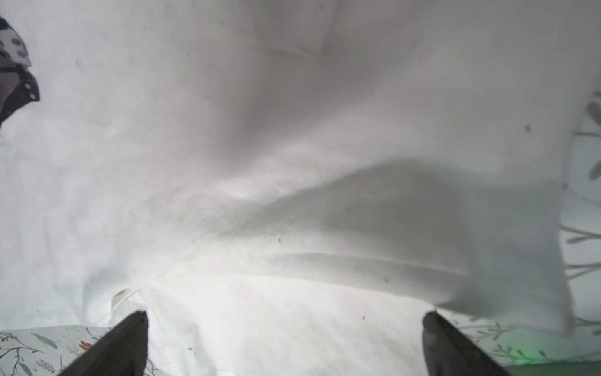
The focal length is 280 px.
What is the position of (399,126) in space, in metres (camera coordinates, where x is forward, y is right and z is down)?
(0.102, 0.036, -0.021)

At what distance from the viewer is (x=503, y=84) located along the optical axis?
9.0cm

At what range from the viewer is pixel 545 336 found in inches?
5.32

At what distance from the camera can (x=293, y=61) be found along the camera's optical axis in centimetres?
9.8

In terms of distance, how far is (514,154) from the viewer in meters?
0.10

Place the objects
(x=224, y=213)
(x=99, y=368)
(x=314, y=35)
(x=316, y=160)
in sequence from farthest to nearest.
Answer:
(x=224, y=213) → (x=316, y=160) → (x=314, y=35) → (x=99, y=368)

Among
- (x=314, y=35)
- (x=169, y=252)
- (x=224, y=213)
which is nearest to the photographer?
(x=314, y=35)

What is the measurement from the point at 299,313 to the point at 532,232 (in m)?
0.11

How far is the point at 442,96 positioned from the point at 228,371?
0.20 metres

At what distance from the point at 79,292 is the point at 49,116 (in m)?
0.13

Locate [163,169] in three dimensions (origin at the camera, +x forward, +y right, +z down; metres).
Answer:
(0.131, -0.067, -0.009)

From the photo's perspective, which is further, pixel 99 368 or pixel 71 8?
pixel 71 8

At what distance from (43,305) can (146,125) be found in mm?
213

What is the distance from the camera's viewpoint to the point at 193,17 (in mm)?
96

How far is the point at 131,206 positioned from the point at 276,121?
0.10m

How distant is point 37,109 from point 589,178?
0.776ft

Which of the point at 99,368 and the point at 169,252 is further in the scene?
the point at 169,252

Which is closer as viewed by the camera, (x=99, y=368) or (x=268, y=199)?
(x=99, y=368)

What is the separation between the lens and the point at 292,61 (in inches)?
3.85

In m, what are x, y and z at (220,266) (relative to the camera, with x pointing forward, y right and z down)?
(0.151, -0.044, 0.040)

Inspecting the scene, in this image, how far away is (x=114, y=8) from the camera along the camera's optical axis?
0.10 meters

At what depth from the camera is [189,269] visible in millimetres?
161

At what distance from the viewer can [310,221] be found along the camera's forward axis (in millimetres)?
129
